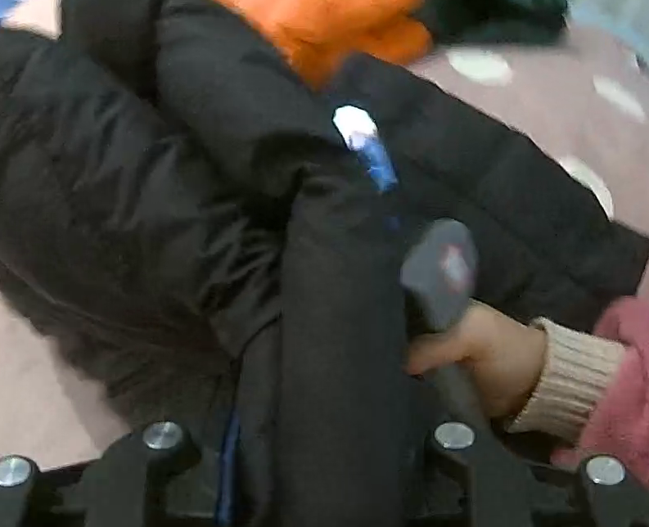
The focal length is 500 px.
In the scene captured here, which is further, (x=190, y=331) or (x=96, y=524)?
(x=190, y=331)

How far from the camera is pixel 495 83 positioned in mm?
472

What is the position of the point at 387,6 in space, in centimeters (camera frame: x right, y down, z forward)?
(6.2, -24.2, 43.2)

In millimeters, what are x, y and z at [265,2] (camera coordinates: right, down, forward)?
(-52, -233, 406)

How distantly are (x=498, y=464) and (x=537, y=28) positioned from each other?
0.601 meters

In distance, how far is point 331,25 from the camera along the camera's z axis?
15.74 inches

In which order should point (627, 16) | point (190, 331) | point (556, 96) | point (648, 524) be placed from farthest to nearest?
point (627, 16), point (556, 96), point (190, 331), point (648, 524)

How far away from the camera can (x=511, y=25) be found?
1.727ft

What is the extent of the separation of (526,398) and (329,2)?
362 mm

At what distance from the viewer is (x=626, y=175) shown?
1.338ft

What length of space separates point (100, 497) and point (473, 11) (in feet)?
2.008

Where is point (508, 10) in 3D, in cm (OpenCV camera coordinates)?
(22.4, -29.7, 51.9)

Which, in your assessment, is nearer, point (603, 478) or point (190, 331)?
point (603, 478)

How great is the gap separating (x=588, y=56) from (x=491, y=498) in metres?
0.643

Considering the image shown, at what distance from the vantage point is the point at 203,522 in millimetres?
67

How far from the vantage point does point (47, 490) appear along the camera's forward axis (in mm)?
67

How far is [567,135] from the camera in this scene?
1.423 feet

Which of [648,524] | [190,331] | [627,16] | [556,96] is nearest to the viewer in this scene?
[648,524]

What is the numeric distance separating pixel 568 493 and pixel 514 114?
1.443 ft

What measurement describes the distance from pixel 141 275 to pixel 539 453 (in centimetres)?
20.8

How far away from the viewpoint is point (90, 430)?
0.257 meters

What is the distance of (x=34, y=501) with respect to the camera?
0.062 m

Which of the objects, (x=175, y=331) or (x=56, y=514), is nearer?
(x=56, y=514)
